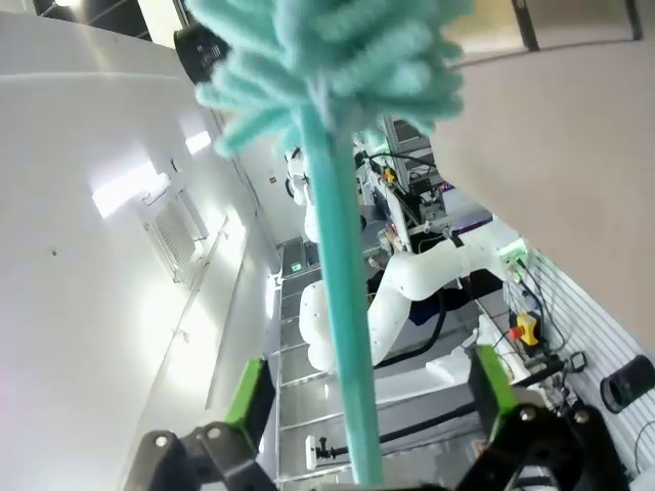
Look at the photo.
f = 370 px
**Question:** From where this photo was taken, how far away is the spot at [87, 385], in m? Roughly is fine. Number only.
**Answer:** 1.52

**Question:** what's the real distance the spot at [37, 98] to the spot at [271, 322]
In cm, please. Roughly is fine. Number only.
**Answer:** 367

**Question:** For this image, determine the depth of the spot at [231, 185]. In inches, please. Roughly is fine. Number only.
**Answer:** 197

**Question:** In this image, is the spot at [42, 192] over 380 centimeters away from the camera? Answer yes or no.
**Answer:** no

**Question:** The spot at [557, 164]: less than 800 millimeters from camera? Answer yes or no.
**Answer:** yes

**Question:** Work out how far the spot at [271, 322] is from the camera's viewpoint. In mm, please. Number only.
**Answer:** 4631

